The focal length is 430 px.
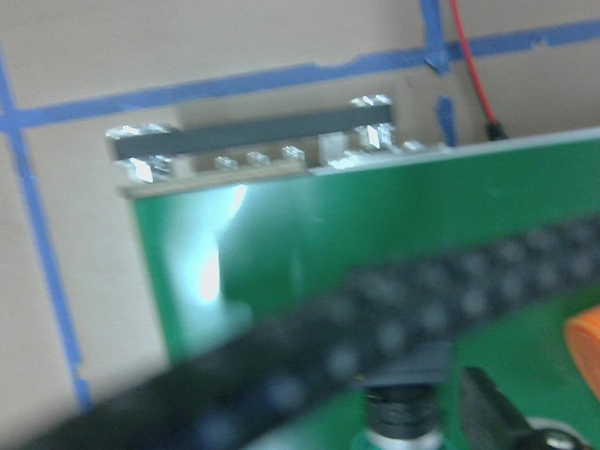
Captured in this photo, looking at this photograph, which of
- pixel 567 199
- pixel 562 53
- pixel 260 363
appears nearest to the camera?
pixel 260 363

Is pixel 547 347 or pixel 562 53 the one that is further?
pixel 562 53

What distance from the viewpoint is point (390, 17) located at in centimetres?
22.9

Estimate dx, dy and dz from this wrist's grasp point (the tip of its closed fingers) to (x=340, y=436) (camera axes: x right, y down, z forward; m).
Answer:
(0.005, 0.037, 0.035)

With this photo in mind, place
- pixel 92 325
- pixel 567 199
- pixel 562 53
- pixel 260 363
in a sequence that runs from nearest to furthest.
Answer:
pixel 260 363
pixel 567 199
pixel 562 53
pixel 92 325

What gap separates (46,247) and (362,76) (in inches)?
8.32

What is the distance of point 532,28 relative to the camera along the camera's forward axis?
0.742 ft

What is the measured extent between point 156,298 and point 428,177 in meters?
0.126

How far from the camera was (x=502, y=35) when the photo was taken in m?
0.227

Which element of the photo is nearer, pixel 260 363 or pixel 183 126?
pixel 260 363

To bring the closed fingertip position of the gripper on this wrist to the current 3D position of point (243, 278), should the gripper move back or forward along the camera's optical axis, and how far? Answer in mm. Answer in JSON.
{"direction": "forward", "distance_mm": 24}

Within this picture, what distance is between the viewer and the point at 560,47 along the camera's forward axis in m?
0.227

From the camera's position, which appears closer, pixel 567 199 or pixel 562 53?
pixel 567 199

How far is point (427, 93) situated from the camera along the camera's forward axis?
0.771 feet

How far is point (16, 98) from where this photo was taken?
9.70 inches

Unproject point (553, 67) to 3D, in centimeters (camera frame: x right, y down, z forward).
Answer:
(13.3, -8.4, 22.9)

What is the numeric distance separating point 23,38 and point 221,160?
15.0 cm

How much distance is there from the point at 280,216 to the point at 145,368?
16.3 centimetres

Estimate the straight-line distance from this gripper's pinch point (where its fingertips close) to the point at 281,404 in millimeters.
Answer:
38

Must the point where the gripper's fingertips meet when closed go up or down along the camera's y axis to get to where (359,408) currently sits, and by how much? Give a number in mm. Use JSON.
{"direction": "down", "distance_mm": 22}

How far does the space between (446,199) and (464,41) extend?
104 millimetres

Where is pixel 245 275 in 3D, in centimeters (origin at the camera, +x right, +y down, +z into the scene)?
(-2.4, 2.0, 18.4)

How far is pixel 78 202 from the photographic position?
0.257m

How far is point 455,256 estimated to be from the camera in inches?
6.37

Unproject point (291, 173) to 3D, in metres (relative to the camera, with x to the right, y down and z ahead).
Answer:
(-0.005, -0.021, 0.175)

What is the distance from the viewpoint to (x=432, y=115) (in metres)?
0.237

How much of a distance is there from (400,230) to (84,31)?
0.662 ft
